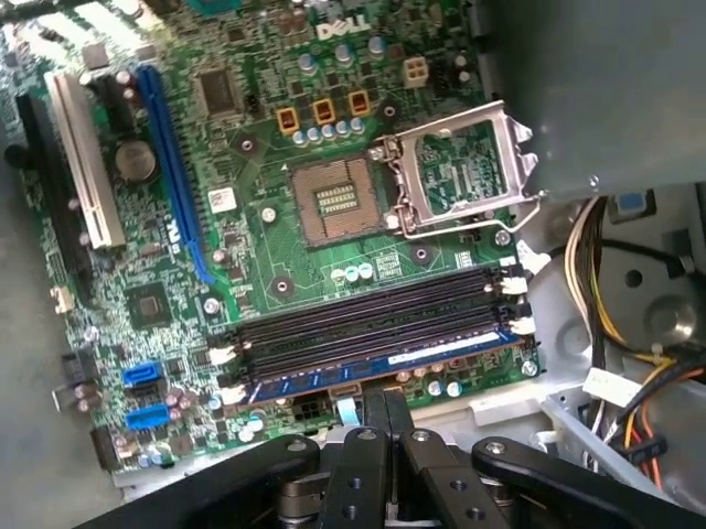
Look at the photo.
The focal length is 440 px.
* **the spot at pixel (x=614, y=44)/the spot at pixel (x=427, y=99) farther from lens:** The spot at pixel (x=427, y=99)
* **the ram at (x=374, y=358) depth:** 0.222 m
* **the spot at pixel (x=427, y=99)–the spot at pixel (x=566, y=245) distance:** 0.108 m
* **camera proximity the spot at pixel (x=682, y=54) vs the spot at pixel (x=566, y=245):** The spot at pixel (x=682, y=54)
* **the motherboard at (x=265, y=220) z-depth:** 0.226 m
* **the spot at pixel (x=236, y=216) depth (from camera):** 0.227 m
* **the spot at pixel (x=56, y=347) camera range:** 0.226 m
